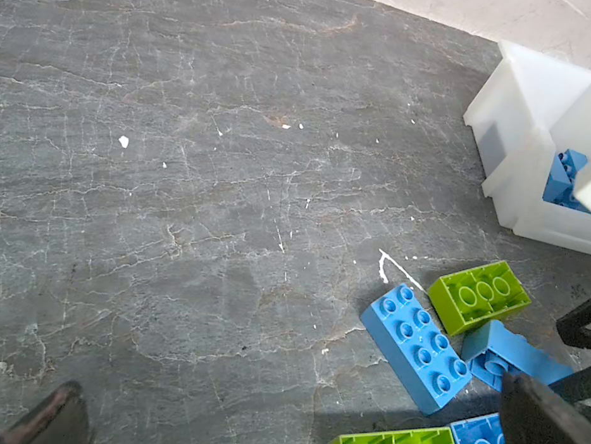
Q1. To centre the blue brick near 434,374, which direction would be counterproductive to pan, right or left? Answer in JSON.
A1. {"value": "left"}

Q2. Suppose a robot must pull the blue brick near 434,374, not push it, so it lines up with the image centre. Which side of the blue brick near 434,374 should the gripper hold, right or left? Answer in JSON.
A2. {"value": "left"}

